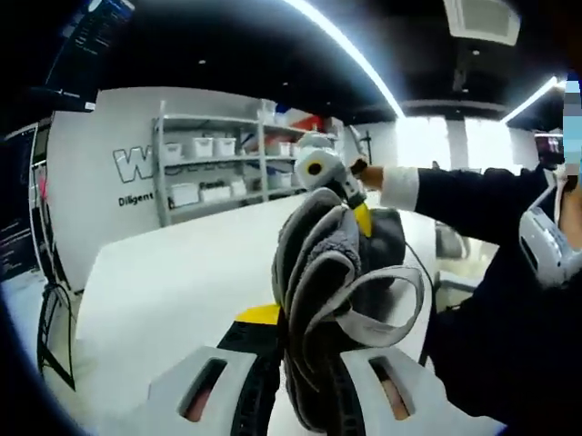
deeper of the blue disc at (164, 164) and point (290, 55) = Blue disc not visible
point (251, 219) camera distance (m) = 0.97
shelf rack pixel = (217, 168)
pixel of the white table = (172, 281)
